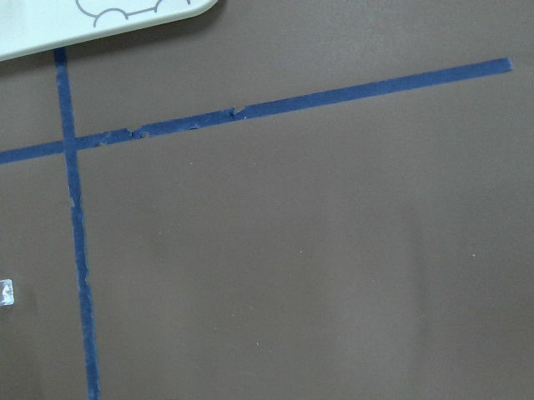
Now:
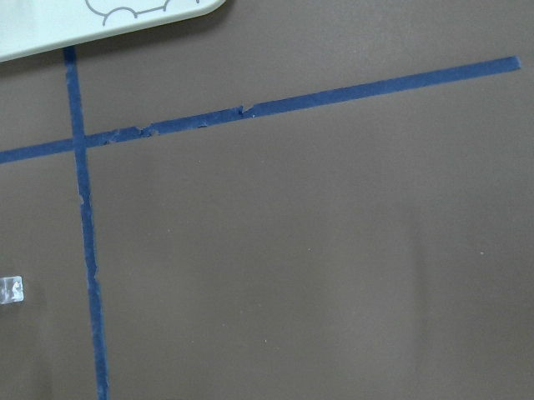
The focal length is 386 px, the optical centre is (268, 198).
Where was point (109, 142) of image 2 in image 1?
[100, 144]
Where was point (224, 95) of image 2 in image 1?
[216, 97]
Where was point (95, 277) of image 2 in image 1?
[86, 280]
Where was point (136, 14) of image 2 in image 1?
[127, 15]
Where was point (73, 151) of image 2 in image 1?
[63, 153]
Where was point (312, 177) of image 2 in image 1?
[304, 180]
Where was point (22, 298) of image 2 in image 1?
[12, 302]
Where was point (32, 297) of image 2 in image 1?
[22, 301]
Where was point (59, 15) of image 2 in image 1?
[49, 16]
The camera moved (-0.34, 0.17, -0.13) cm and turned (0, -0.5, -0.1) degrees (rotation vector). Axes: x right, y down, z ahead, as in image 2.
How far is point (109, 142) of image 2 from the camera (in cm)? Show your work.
In image 1: (100, 144)
Lens distortion: small
Without the rotation = (100, 144) rotated by (0, 0.5, 0.1) degrees = (104, 144)
Parallax in x = 104 - 109 = -5 px, too small to triangulate
Depth ≈ 29.8 cm
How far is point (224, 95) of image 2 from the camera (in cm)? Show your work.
In image 1: (216, 97)
Lens distortion: small
Without the rotation = (216, 97) rotated by (0, 0.5, 0.1) degrees = (220, 97)
Parallax in x = 220 - 224 = -4 px, too small to triangulate
Depth ≈ 28.9 cm
